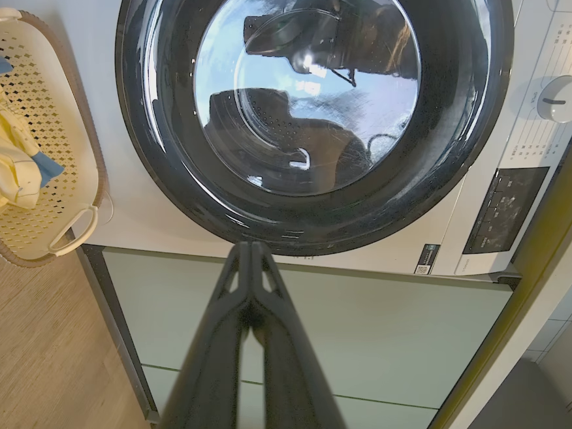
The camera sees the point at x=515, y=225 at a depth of 506 millimetres.
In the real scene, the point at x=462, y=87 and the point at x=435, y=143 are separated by 71 millimetres, point to point.
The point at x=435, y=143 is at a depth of 419 millimetres.
